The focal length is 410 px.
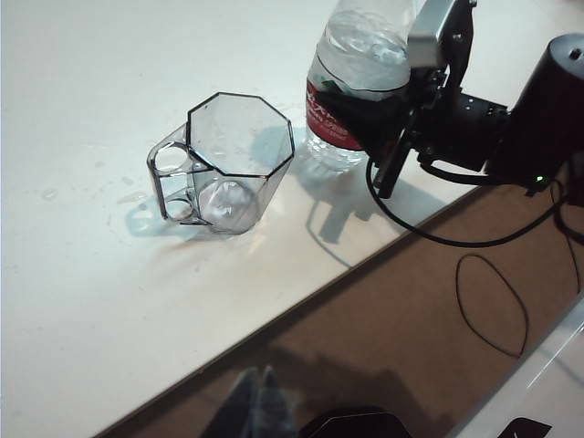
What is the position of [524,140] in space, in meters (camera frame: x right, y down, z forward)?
(0.169, -0.060, 0.314)

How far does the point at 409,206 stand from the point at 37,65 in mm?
407

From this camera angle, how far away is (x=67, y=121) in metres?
0.391

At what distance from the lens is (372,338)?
1077 millimetres

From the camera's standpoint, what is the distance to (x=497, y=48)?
659 millimetres

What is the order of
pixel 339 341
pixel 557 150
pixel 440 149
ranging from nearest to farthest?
1. pixel 557 150
2. pixel 440 149
3. pixel 339 341

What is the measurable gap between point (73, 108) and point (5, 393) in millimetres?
257

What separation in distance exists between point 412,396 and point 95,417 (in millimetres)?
910

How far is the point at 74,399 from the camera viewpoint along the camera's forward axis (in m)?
0.287

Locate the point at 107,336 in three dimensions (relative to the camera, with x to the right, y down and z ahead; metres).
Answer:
(-0.144, 0.087, 0.312)

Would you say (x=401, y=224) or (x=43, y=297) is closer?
(x=43, y=297)

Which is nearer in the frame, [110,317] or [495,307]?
[110,317]

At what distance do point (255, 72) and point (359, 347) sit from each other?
2.562 ft

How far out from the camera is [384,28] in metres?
0.309

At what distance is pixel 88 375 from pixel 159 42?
35.8 cm

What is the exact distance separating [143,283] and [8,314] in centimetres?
9.4

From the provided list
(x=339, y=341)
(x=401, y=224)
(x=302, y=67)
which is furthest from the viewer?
(x=339, y=341)

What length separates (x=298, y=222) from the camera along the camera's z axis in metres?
0.405

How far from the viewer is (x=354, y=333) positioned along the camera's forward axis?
3.512ft

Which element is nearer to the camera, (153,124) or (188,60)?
(153,124)

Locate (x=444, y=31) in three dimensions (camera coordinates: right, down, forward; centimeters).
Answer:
(9.6, -12.4, 27.5)

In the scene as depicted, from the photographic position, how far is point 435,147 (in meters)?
0.346

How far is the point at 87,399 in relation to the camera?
0.949 feet
